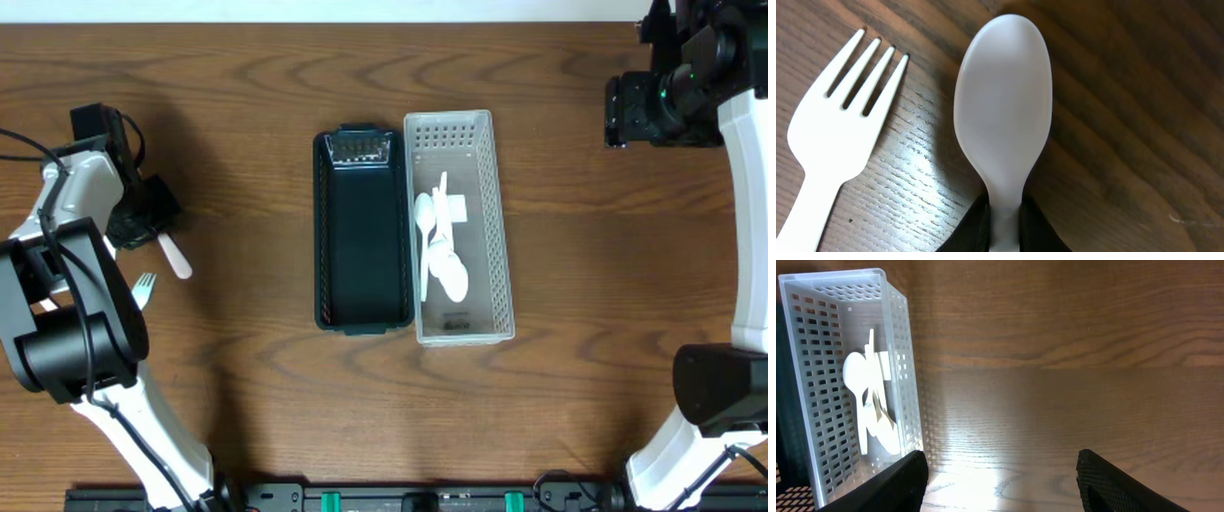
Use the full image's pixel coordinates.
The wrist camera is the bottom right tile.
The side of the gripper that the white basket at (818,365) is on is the left.
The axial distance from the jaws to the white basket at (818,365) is 212 millimeters.
